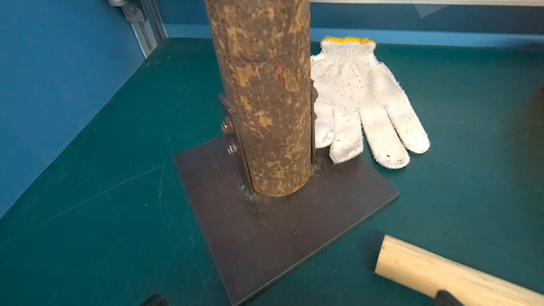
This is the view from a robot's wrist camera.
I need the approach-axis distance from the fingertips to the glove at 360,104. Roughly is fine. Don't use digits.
two hundred two millimetres
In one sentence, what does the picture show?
It shows an upright piece of log fixed to a flat plate, with a work glove and a pale wooden rod lying nearby.
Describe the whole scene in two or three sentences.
A rough, bark-covered log stands upright on a dark, flat square plate, held by brackets at its base. A fabric work glove lies behind it on a green surface, and a smooth, pale wooden rod is at the lower right. Blue panels surround the work area.
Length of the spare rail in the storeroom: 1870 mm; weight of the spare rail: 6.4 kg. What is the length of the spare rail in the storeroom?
1870 mm
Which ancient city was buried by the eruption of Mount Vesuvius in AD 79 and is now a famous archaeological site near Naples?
The city was Pompeii.
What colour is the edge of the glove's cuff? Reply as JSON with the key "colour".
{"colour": "yellow"}
